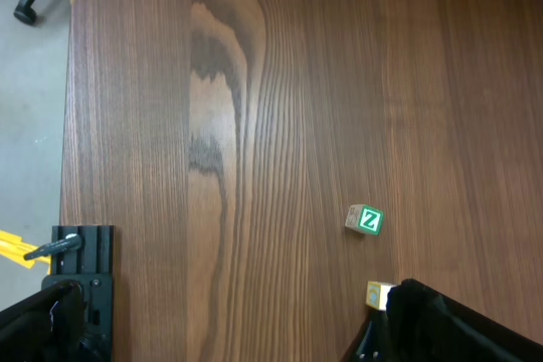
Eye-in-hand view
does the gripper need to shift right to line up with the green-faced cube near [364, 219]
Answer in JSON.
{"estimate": true}
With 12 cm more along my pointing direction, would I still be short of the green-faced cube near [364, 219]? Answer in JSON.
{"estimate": true}
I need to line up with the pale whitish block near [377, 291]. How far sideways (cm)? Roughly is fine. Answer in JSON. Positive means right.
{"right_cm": 17}
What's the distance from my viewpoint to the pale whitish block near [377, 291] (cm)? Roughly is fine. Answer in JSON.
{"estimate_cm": 41}
